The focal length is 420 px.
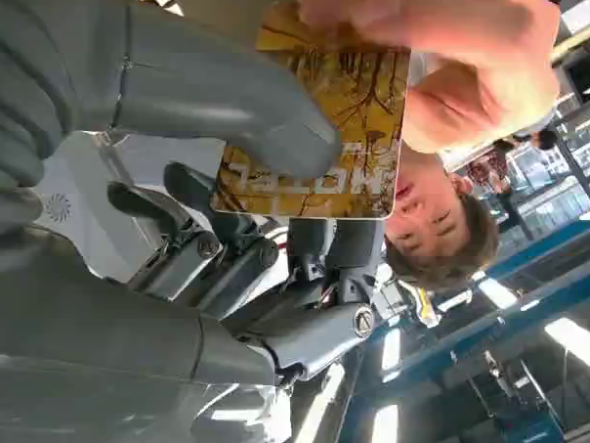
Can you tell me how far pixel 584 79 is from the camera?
246.9 centimetres

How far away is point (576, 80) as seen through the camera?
2.491 meters

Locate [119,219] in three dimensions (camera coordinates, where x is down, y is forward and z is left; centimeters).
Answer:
(-0.6, 153.5, 60.7)

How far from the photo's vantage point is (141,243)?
1.531 metres

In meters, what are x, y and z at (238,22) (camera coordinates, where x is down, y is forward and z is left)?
(-0.158, 0.342, 0.044)

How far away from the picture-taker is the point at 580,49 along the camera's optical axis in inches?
95.98

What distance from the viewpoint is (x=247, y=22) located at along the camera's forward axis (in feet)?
1.114

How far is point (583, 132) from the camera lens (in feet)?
14.990

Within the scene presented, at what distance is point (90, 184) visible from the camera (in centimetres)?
156.5

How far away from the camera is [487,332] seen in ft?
10.808

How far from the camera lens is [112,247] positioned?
4.703 ft
